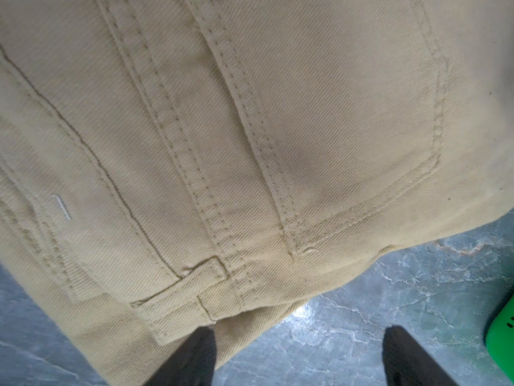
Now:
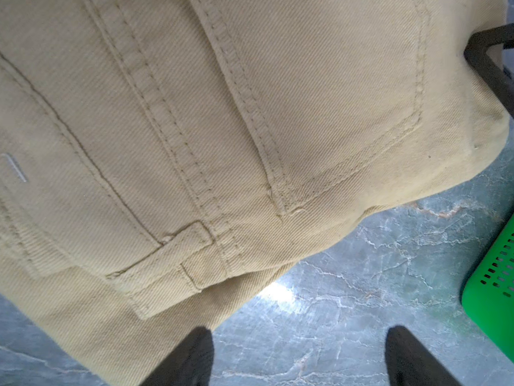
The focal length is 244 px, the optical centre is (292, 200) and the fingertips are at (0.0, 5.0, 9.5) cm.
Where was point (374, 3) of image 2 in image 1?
[391, 54]
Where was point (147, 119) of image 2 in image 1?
[174, 166]
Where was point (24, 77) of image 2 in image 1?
[76, 132]
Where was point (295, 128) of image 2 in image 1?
[308, 173]
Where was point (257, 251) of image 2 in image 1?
[270, 287]
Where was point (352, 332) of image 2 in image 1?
[366, 368]
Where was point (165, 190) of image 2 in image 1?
[186, 228]
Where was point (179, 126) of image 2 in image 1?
[202, 172]
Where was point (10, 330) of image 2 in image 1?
[50, 344]
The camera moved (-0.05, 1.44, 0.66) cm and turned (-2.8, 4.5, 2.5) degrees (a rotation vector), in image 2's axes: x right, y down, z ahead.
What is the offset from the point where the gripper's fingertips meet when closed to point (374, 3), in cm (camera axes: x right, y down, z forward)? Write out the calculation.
Same point in image 1: (391, 54)
Lens distortion: small
Without the rotation = (391, 54) rotated by (2.8, -4.5, -2.5) degrees = (365, 38)
Parallax in y = 38 - 3 = 35 px
Pixels from centre = 38 - 200 = -162 px
Depth = (focal length * move down - pixels from centre * move ahead) / parallax = (244 * 1.44 - (-162) * 0.66) / 35 = (351.36 - (-106.92)) / 35 = 458.28 / 35 = 13.1 cm
Right of the camera: about 4.4 cm
Down from the camera: about -9.9 cm
Offset = (right, down, depth) - fingertips = (4.4, -9.9, 13.1) - (0.0, 5.0, 9.5) = (4.4, -14.9, 3.6) cm
Between the fingers? no
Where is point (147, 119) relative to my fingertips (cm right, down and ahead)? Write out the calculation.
Same point in image 1: (174, 166)
Lens distortion: small, but non-square pixels can throw off triangulation
Depth by eye: about 10.8 cm
Right of the camera: about -6.4 cm
Down from the camera: about -3.4 cm
Offset = (right, down, depth) - fingertips = (-6.4, -3.4, 10.8) - (0.0, 5.0, 9.5) = (-6.4, -8.4, 1.3) cm
Between the fingers? no
